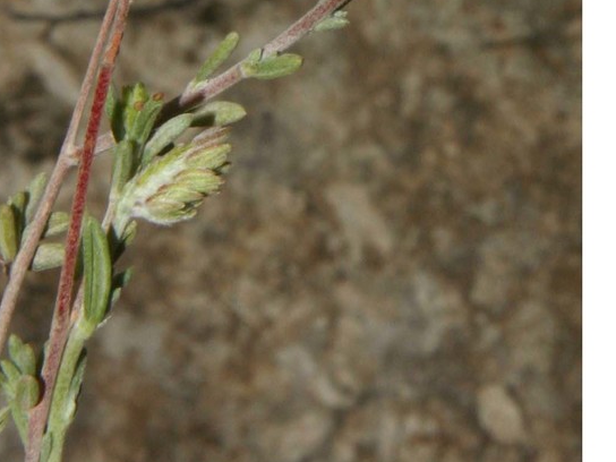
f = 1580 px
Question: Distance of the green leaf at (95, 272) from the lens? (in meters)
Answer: 0.177 m

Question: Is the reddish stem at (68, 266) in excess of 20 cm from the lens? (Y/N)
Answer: N

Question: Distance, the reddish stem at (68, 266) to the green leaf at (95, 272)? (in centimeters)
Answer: 0.6 cm

